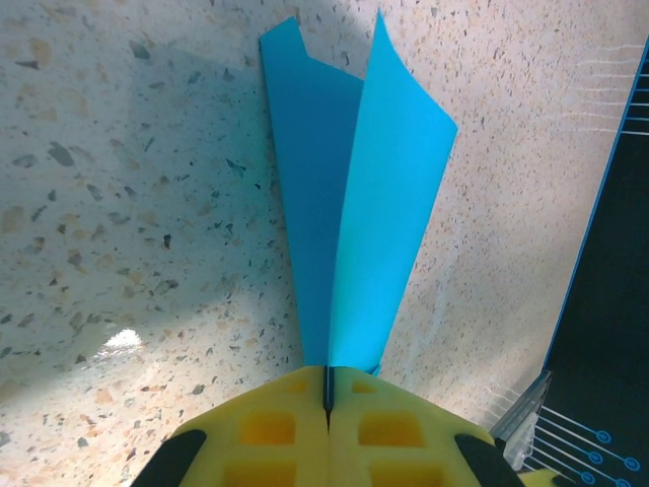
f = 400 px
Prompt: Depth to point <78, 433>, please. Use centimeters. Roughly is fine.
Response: 9 centimeters.

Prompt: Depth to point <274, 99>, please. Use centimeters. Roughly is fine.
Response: 10 centimeters.

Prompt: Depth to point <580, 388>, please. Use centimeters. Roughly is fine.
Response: 58 centimeters.

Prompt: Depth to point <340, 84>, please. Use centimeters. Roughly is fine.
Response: 11 centimeters.

